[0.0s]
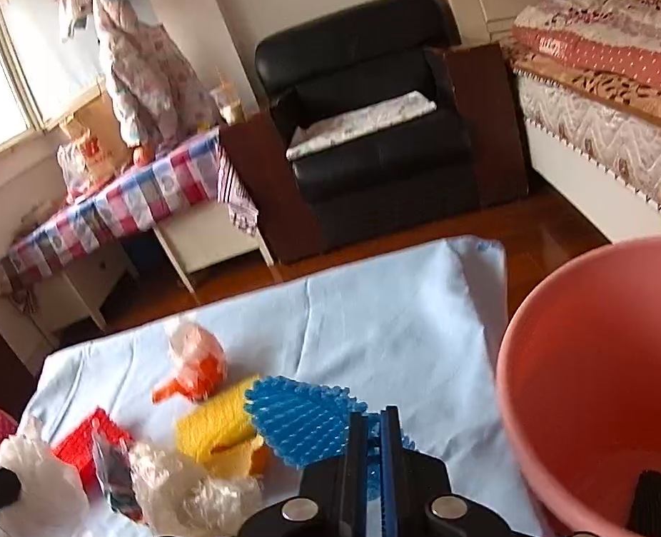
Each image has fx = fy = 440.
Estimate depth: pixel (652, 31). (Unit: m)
Around 0.69 metres.
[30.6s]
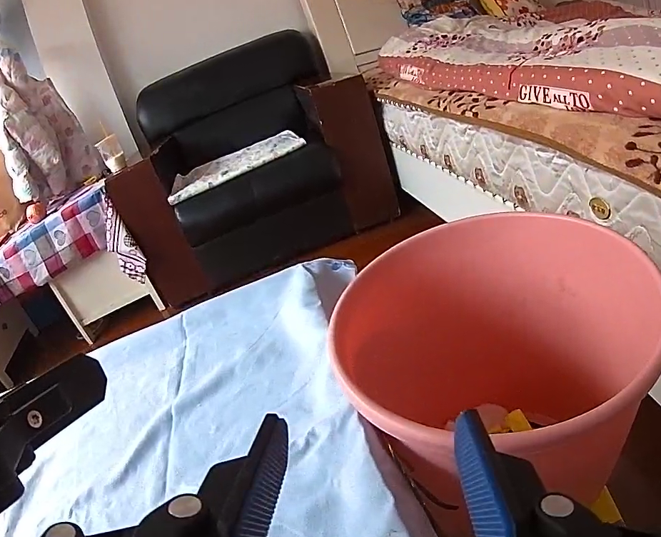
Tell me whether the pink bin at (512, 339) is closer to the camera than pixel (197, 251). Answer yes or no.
Yes.
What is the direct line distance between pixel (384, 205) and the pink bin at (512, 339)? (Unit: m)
Around 1.19 metres.
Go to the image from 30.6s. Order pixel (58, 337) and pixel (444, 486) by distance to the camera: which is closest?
Pixel (444, 486).
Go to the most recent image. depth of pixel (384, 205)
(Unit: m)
Around 1.53 metres.
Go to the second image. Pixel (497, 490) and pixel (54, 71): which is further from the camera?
Pixel (54, 71).
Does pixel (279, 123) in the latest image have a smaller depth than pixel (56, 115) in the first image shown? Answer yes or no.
Yes.
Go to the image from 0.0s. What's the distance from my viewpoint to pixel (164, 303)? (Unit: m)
Around 1.74 metres.
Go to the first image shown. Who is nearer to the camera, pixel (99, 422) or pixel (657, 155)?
Pixel (99, 422).
